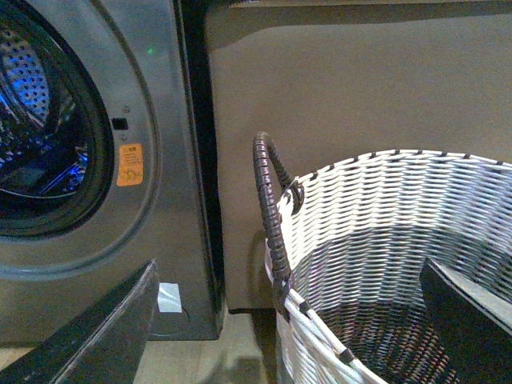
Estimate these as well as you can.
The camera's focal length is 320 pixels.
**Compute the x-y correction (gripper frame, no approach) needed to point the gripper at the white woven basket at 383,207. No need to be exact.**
Move the gripper 17cm to the right and 17cm down.

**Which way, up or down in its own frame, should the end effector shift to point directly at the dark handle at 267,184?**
To aim directly at the dark handle at 267,184, the end effector must shift, in its own frame, down.

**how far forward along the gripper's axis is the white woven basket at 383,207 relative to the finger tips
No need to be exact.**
31cm along the approach axis.

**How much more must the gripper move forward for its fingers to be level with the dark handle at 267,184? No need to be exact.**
Close to 11cm.

